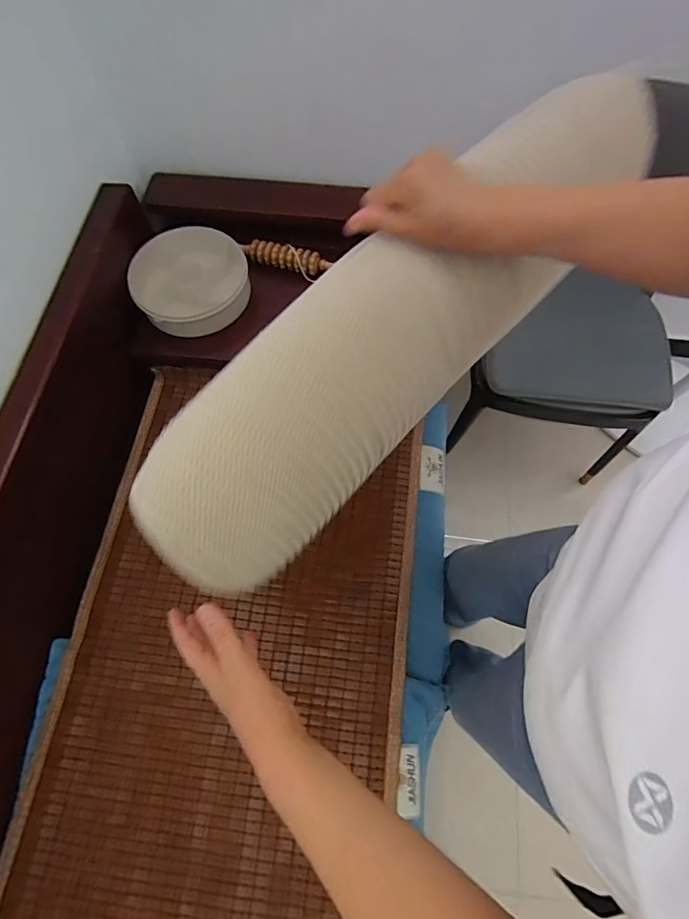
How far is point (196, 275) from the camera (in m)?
1.117
